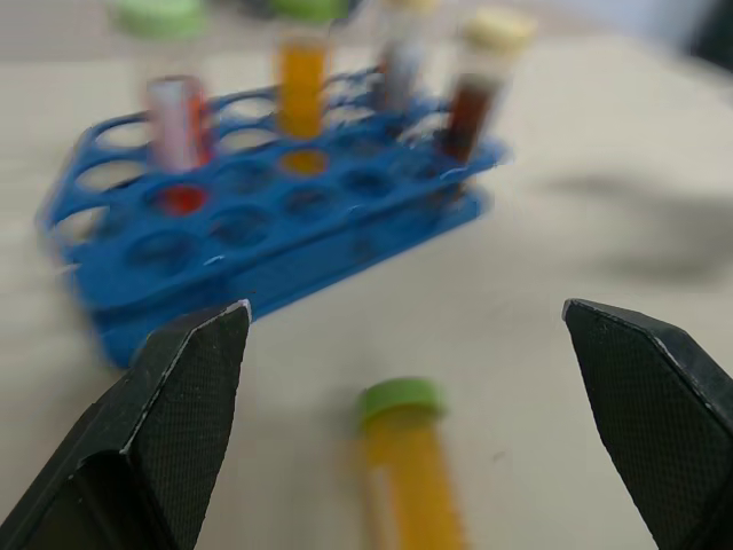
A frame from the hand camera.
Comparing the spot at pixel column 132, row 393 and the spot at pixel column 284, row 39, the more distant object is the spot at pixel column 284, row 39.
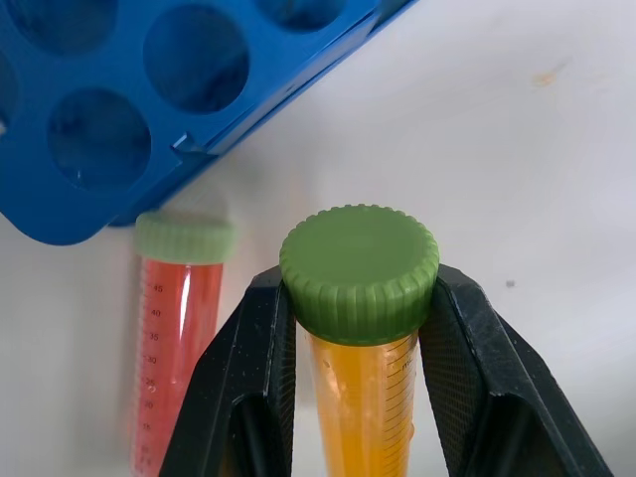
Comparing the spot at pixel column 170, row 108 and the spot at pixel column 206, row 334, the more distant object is the spot at pixel column 206, row 334.
